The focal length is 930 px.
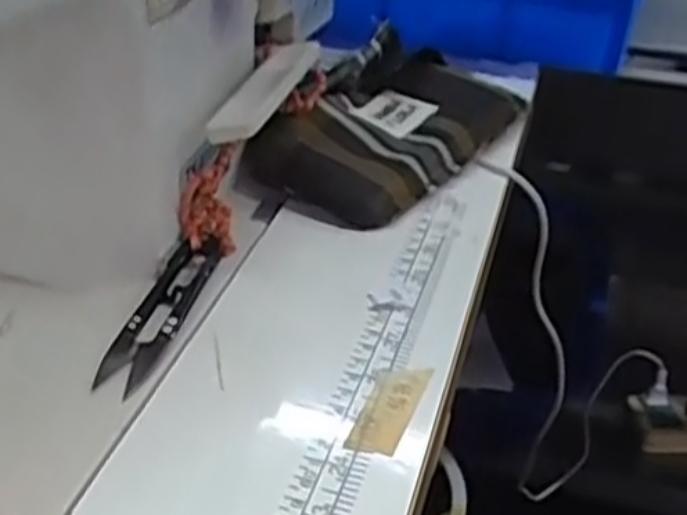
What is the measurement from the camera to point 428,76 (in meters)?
0.568

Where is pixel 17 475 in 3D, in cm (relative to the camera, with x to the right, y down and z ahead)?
(-11.1, 7.5, 31.2)

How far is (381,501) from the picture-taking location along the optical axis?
1.032ft

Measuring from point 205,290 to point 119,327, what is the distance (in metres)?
0.044

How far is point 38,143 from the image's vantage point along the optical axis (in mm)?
382

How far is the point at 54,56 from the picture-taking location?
14.30 inches

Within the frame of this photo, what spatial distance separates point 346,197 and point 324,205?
0.039 feet

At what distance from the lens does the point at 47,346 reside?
1.222 feet

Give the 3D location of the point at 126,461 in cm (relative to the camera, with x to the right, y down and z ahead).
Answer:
(-7.6, 7.2, 32.1)

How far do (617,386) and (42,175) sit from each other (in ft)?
2.799

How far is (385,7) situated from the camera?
26.15 inches

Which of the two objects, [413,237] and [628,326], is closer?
[413,237]

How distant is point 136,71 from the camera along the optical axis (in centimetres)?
36.7

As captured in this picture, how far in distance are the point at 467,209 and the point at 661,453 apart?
66.9 centimetres

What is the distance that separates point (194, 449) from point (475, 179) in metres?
0.253

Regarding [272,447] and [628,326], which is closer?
[272,447]

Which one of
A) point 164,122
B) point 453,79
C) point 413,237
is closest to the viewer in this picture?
point 164,122

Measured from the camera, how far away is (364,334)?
39.0 centimetres

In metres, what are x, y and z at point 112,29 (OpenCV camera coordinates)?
(-0.089, -0.088, 0.355)

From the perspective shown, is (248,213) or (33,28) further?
(248,213)

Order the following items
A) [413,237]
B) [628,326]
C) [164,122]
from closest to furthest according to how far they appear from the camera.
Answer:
1. [164,122]
2. [413,237]
3. [628,326]

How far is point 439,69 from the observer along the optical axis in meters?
0.579

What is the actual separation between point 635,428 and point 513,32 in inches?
20.20
